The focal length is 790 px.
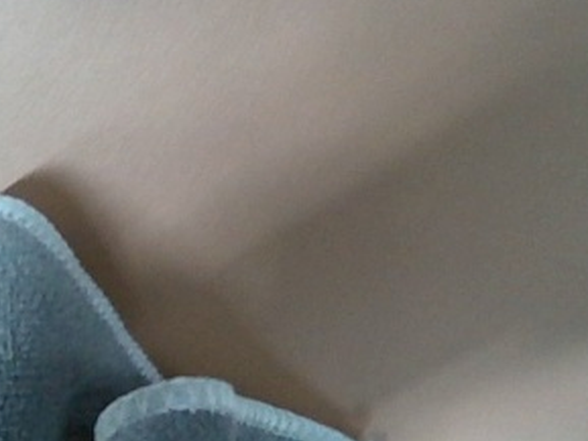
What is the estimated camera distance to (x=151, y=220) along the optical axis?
0.595ft

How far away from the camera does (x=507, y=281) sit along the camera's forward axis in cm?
19.3

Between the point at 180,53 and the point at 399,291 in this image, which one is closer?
the point at 180,53

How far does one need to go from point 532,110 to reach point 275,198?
0.059 m

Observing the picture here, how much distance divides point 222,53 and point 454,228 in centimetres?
6.7

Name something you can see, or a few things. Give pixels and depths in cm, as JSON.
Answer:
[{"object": "cloth", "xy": [35, 433], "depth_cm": 15.3}]

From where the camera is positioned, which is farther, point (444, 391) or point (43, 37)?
point (444, 391)

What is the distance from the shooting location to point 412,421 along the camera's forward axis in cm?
20.9

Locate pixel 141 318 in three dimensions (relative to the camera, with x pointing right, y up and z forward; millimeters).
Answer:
(-38, -24, 191)

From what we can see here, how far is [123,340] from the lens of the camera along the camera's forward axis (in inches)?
7.14

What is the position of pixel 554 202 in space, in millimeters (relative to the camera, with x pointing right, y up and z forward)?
(59, 4, 186)

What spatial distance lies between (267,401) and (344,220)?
5.4 cm

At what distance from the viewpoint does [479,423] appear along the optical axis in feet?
0.689

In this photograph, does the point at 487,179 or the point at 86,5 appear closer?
the point at 86,5

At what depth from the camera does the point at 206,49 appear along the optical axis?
167 mm

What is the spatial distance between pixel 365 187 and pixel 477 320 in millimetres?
46

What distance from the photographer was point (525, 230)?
0.618 ft

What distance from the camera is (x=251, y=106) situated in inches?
6.79
